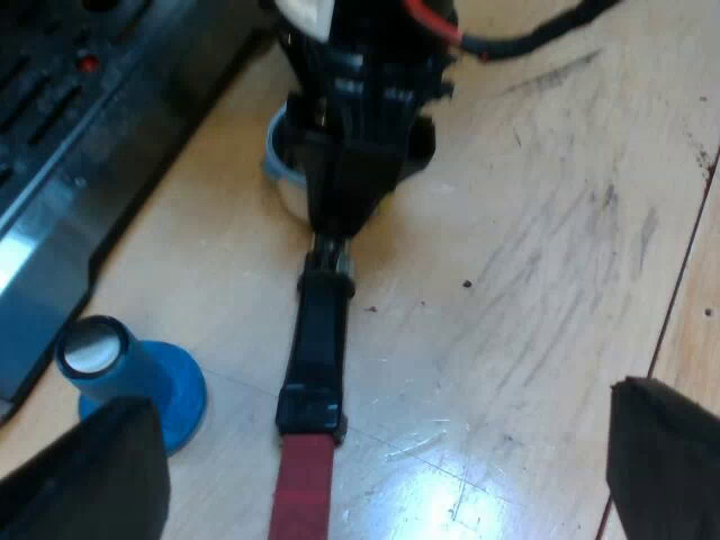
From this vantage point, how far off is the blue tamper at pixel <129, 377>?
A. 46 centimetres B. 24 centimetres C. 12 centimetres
B
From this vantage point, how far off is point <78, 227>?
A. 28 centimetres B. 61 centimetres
A
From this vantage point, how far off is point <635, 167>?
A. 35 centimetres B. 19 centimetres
A
